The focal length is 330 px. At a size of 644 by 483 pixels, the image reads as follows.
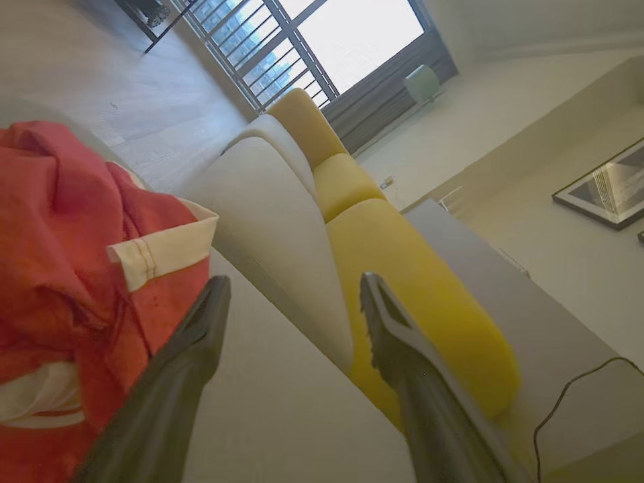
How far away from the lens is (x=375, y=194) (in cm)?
188.8

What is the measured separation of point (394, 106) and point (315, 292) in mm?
3420

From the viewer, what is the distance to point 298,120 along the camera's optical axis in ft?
9.267

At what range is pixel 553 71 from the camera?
7.711ft

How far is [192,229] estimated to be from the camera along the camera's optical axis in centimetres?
20.2

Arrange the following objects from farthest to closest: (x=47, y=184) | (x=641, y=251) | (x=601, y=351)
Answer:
(x=641, y=251), (x=601, y=351), (x=47, y=184)

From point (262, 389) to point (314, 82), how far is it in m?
3.917

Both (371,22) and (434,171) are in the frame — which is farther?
(371,22)

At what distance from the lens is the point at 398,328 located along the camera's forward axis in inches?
3.30

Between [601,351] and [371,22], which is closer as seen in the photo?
[601,351]

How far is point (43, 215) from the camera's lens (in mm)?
151

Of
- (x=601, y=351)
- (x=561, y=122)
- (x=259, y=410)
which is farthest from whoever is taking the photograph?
(x=561, y=122)

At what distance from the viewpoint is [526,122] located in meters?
2.018

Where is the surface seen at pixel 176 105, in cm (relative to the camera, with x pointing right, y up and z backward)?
(-84.6, 79.2, -186.8)

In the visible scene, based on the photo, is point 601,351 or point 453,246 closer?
point 601,351

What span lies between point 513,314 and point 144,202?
1.219 m

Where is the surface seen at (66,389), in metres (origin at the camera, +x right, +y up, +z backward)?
(-0.137, -0.079, -0.159)

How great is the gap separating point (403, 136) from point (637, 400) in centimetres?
273.8

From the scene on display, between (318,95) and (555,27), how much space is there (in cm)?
216.7

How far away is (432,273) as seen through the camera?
105.5 cm

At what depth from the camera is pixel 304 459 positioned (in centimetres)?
33.4

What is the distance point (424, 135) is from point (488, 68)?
1.083m

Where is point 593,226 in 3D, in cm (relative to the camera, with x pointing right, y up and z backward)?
(121.8, 6.7, -155.1)
